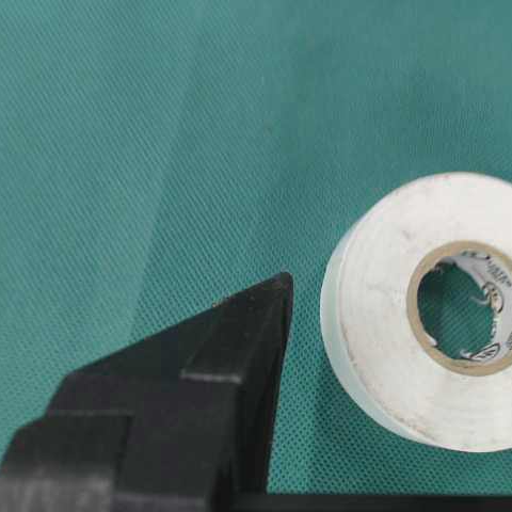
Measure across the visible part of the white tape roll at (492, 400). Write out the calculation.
Real size ≈ 7.5 cm
Edge pixels: (427, 443), (480, 175)
Size in the image = √((480 - 427)² + (443 - 175)²) = 273 px
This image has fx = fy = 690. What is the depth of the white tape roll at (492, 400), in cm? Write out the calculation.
Distance = focal length · real size / size in the image = 690 · 7.5 / 273 = 19.0 cm
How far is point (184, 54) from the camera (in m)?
0.210
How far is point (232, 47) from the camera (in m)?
0.213
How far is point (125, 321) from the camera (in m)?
0.191
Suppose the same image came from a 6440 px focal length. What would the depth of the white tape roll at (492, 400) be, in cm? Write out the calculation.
Distance = focal length · real size / size in the image = 6440 · 7.5 / 273 = 176.9 cm
